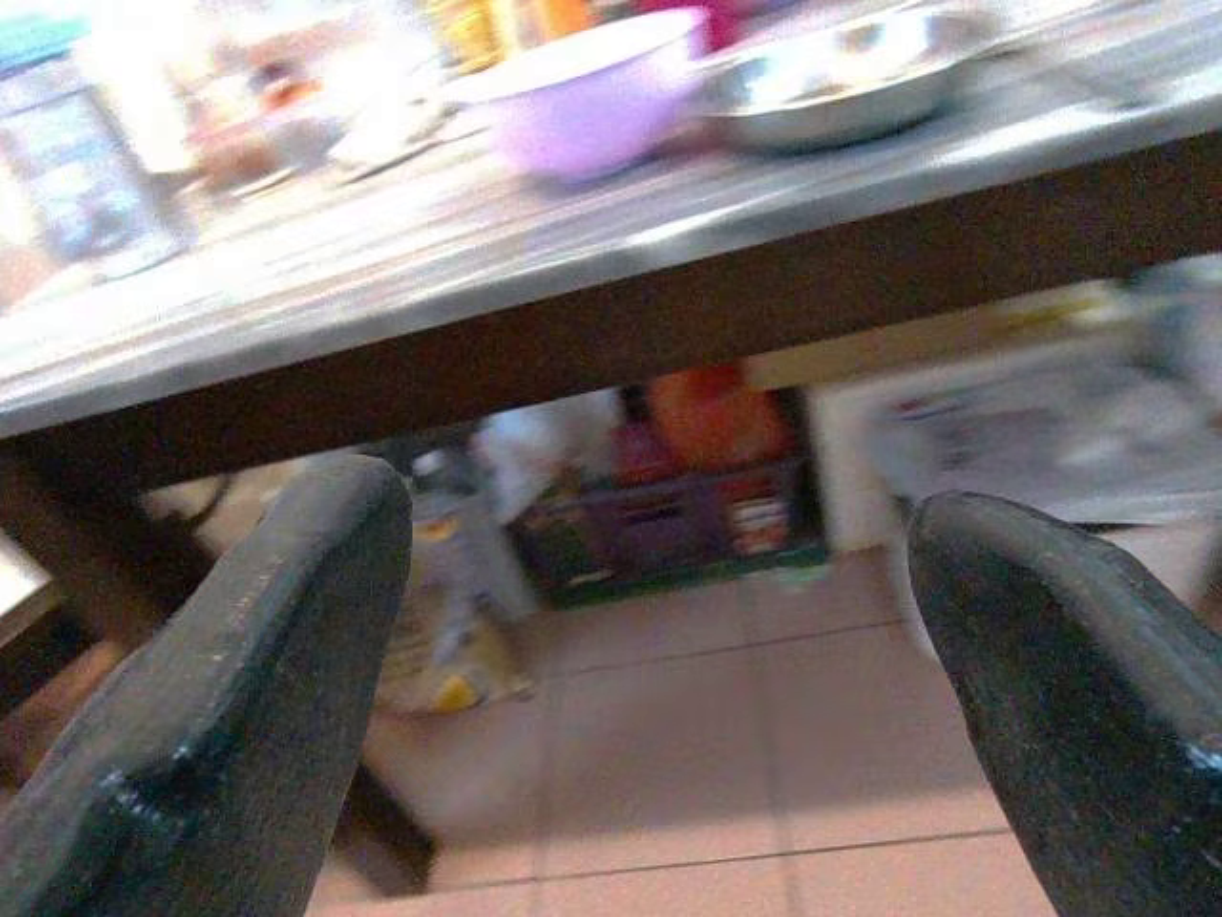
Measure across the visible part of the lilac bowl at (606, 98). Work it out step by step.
Real size ~ 12.1 cm
Endpoints: (493, 139), (700, 65)
Apparent size = sqrt((700 - 493)**2 + (139 - 65)**2) = 220 px
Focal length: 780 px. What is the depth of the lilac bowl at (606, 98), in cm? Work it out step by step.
Distance from the camera = focal length * real size / apparent size = 780 * 12.1 / 220 = 42.9 cm
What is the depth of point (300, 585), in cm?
6.9
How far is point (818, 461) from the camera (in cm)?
103.1
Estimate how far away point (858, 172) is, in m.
0.35
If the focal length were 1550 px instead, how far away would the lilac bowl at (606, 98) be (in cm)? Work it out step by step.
Distance from the camera = focal length * real size / apparent size = 1550 * 12.1 / 220 = 85.2 cm
